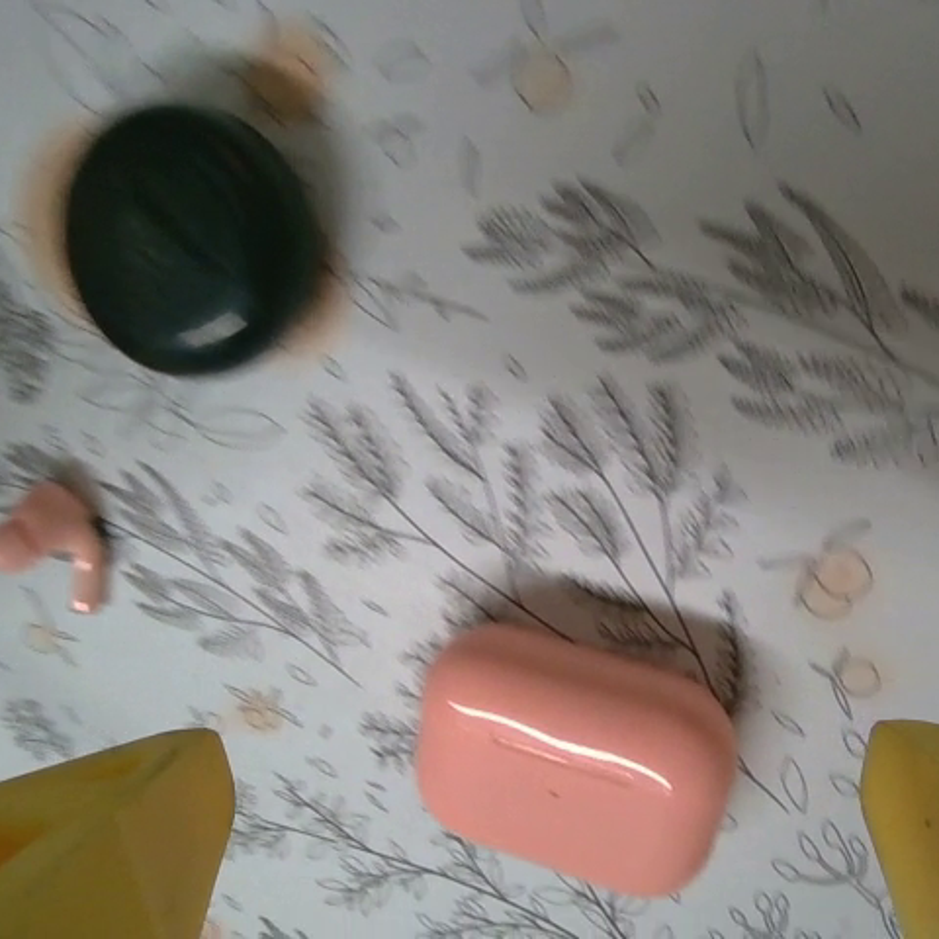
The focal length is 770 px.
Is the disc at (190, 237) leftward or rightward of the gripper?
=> left
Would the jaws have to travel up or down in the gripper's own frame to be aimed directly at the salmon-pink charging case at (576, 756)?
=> down
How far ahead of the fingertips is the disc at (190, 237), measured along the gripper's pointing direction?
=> about 66 millimeters
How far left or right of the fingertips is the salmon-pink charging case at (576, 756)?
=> right by 6 millimeters
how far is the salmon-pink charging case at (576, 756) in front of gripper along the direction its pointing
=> about 30 millimeters
